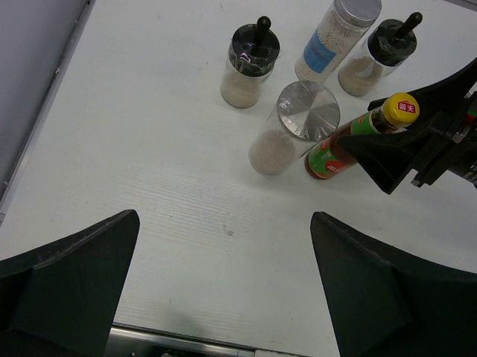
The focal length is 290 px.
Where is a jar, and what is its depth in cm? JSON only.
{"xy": [348, 18], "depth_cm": 34.9}
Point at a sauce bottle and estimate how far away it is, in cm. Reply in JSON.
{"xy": [326, 160], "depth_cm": 38.3}
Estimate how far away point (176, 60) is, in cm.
44.8
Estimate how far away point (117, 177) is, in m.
0.39
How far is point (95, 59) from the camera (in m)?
0.43
